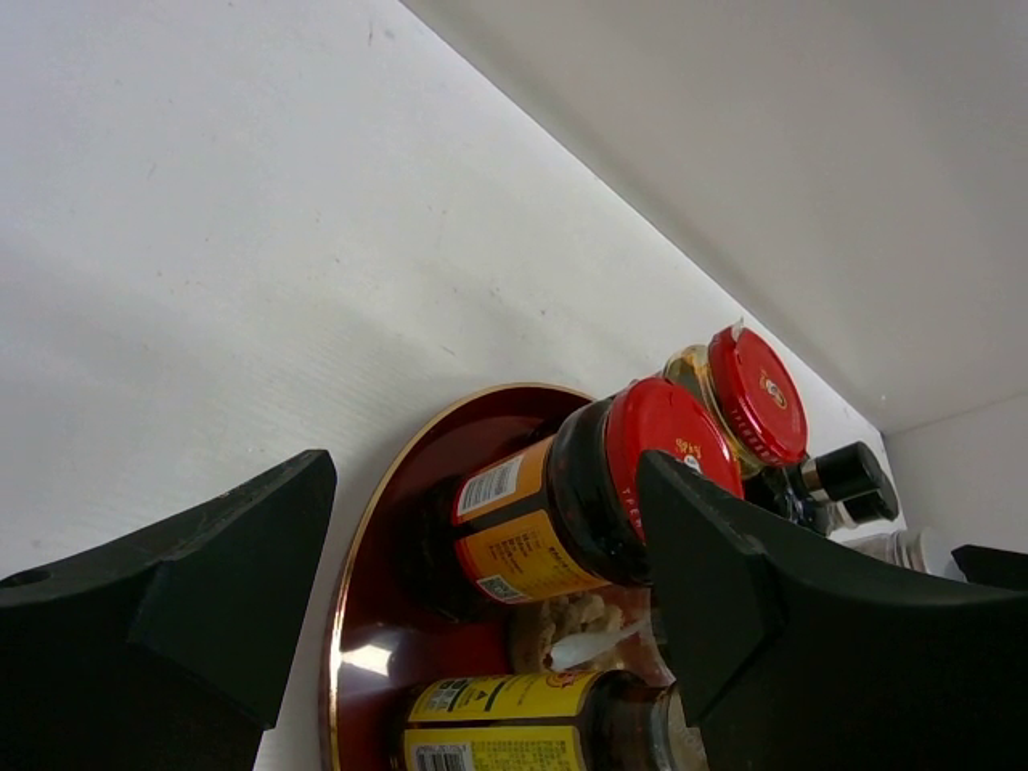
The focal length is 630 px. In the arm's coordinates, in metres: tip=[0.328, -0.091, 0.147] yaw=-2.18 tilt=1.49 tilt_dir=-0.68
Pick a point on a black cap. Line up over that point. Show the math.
Black cap: pixel (852, 473)
Spot straight below the gripper: (250, 585)
Error right in the picture ≈ 0.222 m
Error up in the picture ≈ 0.066 m
Picture right, in the arm's axes = (cos(yaw), sin(yaw)) = (cos(-2.18), sin(-2.18)) = (-0.572, -0.820)
Picture up, in the arm's axes = (-sin(yaw), cos(yaw)) = (0.820, -0.572)
Move = error right · picture right + error up · picture up = 0.222 · (-0.572, -0.820) + 0.066 · (0.820, -0.572) = (-0.073, -0.220) m
New position = tip + move = (0.328, -0.091) + (-0.073, -0.220) = (0.255, -0.311) m
Length of the move = √((-0.073)² + (-0.220)²) = 0.232 m
Lined up already (within 0.02 m)? 0.232 ≥ 0.02, so no
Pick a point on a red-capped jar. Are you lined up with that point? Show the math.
Red-capped jar: pixel (543, 526)
Spot straight below the gripper: (250, 585)
Error right in the picture ≈ 0.056 m
Error up in the picture ≈ 0.010 m
Picture right, in the arm's axes = (cos(yaw), sin(yaw)) = (cos(-2.18), sin(-2.18)) = (-0.572, -0.820)
Picture up, in the arm's axes = (-sin(yaw), cos(yaw)) = (0.820, -0.572)
Move = error right · picture right + error up · picture up = 0.056 · (-0.572, -0.820) + 0.010 · (0.820, -0.572) = (-0.024, -0.052) m
New position = tip + move = (0.328, -0.091) + (-0.024, -0.052) = (0.304, -0.143) m
Length of the move = √((-0.024)² + (-0.052)²) = 0.057 m
Lined up (within 0.02 m)? 0.057 ≥ 0.02, so no
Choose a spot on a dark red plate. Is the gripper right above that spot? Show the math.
Dark red plate: pixel (387, 646)
Spot straight below the gripper: (250, 585)
Error right in the picture ≈ 0.056 m
Error up in the picture ≈ -0.014 m
Picture right, in the arm's axes = (cos(yaw), sin(yaw)) = (cos(-2.18), sin(-2.18)) = (-0.572, -0.820)
Picture up, in the arm's axes = (-sin(yaw), cos(yaw)) = (0.820, -0.572)
Move = error right · picture right + error up · picture up = 0.056 · (-0.572, -0.820) + (-0.014) · (0.820, -0.572) = (-0.044, -0.038) m
New position = tip + move = (0.328, -0.091) + (-0.044, -0.038) = (0.284, -0.129) m
Length of the move = √((-0.044)² + (-0.038)²) = 0.058 m
Lined up (within 0.02 m)? 0.058 ≥ 0.02, so no
